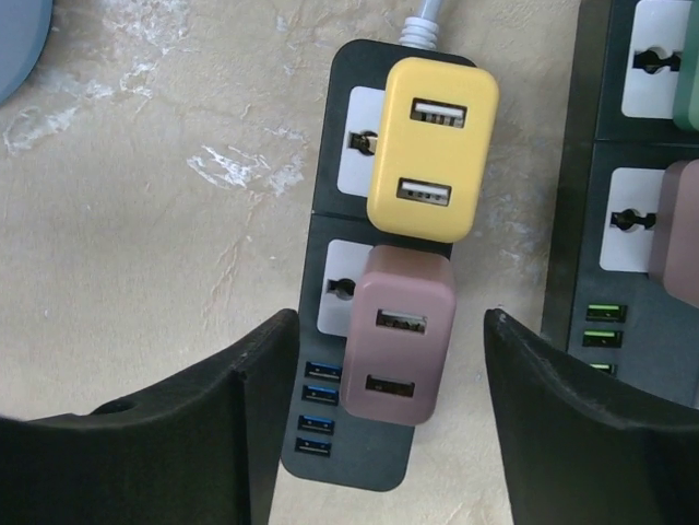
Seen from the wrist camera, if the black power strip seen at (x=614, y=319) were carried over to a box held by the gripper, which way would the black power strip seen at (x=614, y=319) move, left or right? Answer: left
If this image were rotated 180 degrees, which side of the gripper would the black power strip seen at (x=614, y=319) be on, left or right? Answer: left
